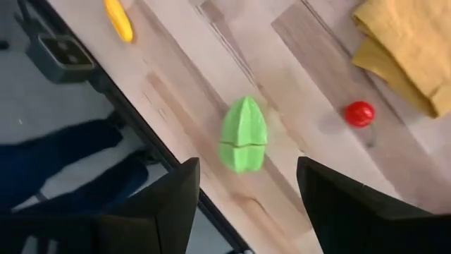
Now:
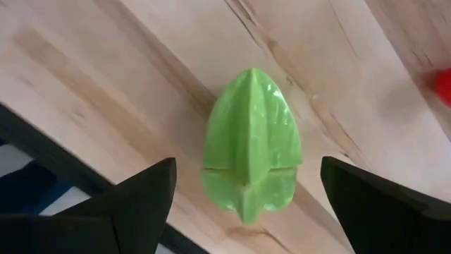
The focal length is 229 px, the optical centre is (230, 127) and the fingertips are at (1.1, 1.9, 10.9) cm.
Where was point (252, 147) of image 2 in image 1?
[240, 130]
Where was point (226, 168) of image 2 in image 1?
[229, 141]
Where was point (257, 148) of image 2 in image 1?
[243, 131]
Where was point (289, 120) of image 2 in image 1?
[261, 120]
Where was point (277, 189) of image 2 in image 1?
[253, 155]
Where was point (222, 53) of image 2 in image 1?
[235, 88]
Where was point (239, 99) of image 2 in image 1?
[238, 109]
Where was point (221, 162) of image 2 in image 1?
[227, 138]
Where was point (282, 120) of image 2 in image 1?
[257, 119]
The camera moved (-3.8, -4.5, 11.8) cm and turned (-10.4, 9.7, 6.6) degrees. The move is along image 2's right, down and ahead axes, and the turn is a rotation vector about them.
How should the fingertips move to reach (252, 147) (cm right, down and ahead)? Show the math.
In image 1: (240, 130)
Lens distortion: small
Corrected for the turn = (240, 130) rotated by (10.4, -9.7, -6.6) degrees = (199, 89)
Disparity in y = 89 - 147 = -58 px
Pixels from centre = 89 - 127 = -38 px
Depth = (focal length * move down - pixels from centre * move ahead) / disparity = (229 * (-4.5) - (-38) * 11.8) / (-58) = (-1030.5 - (-448.4)) / (-58) = -582.1 / (-58) = 10.0 cm
Right of the camera = (x - centre x) * depth / focal length = (252 - 230) * 10.0 / 229 = 1.0 cm
Down from the camera = (y - centre y) * depth / focal length = (147 - 127) * 10.0 / 229 = 0.9 cm
Offset = (right, down, depth) - fingertips = (1.0, 0.9, 10.0) - (1.1, 1.9, 10.9) = (-0.1, -1.0, -0.9) cm
Would the fingertips close on that exact spot? maybe
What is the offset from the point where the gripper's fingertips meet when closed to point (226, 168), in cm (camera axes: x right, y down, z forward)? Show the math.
In image 1: (229, 141)
Lens distortion: small
Corrected for the turn = (229, 141) rotated by (10.4, -9.7, -6.6) degrees = (189, 101)
Disparity in y = 101 - 168 = -67 px
Pixels from centre = 101 - 127 = -26 px
Depth = (focal length * move down - pixels from centre * move ahead) / disparity = (229 * (-4.5) - (-26) * 11.8) / (-67) = (-1030.5 - (-306.8)) / (-67) = -723.7 / (-67) = 10.8 cm
Right of the camera = (x - centre x) * depth / focal length = (226 - 230) * 10.8 / 229 = -0.2 cm
Down from the camera = (y - centre y) * depth / focal length = (168 - 127) * 10.8 / 229 = 1.9 cm
Offset = (right, down, depth) - fingertips = (-0.2, 1.9, 10.8) - (1.1, 1.9, 10.9) = (-1.3, 0.0, -0.1) cm
Would the fingertips close on that exact spot? yes
